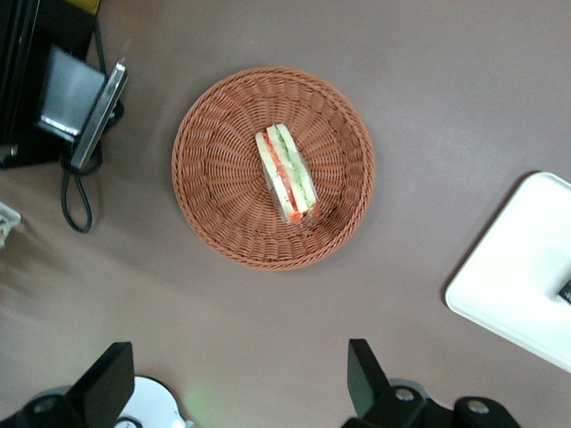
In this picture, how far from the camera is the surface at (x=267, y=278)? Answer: 631 millimetres
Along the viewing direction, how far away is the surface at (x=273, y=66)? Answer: 500 millimetres
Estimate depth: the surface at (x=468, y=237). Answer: 592 millimetres
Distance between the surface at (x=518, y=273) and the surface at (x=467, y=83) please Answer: 323 millimetres
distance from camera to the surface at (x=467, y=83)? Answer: 538 millimetres
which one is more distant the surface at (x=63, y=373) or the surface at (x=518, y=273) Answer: the surface at (x=63, y=373)
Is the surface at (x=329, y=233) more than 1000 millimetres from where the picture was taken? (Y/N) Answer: N
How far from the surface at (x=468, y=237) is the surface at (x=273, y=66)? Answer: 406 millimetres
